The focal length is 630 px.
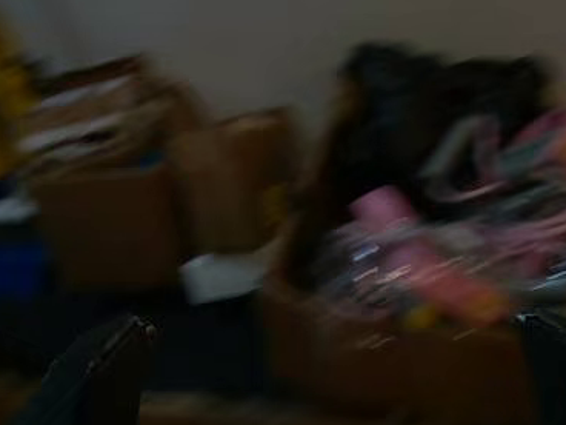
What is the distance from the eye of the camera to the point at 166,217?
1034 mm

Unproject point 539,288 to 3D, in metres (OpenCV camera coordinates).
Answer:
(0.269, 0.080, 0.653)

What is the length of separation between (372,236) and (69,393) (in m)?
0.63

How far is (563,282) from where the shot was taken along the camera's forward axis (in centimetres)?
65.1

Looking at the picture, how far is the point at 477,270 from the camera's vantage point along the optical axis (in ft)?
2.25

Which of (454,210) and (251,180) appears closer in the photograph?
(454,210)

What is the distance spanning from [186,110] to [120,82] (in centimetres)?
12.2

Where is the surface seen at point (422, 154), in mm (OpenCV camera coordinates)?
(179, -74, 815)

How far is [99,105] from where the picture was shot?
1.02 m

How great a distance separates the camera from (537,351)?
0.10 metres

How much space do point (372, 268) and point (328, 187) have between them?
25.4cm

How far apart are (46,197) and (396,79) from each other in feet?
1.95

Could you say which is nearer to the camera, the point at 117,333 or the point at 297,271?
the point at 117,333

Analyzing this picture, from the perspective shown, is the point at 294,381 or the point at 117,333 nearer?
the point at 117,333

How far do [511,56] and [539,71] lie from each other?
0.151 feet

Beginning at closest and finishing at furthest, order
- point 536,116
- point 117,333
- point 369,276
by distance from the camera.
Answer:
point 117,333 → point 369,276 → point 536,116

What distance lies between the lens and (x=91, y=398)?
0.262ft

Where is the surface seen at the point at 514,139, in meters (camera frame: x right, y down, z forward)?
(0.291, -0.092, 0.796)

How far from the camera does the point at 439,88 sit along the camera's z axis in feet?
2.81

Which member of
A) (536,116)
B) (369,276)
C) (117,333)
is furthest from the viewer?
(536,116)

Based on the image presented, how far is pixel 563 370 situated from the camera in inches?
3.68

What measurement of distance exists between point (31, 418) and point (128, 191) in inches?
37.89

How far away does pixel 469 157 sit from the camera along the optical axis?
0.80 meters
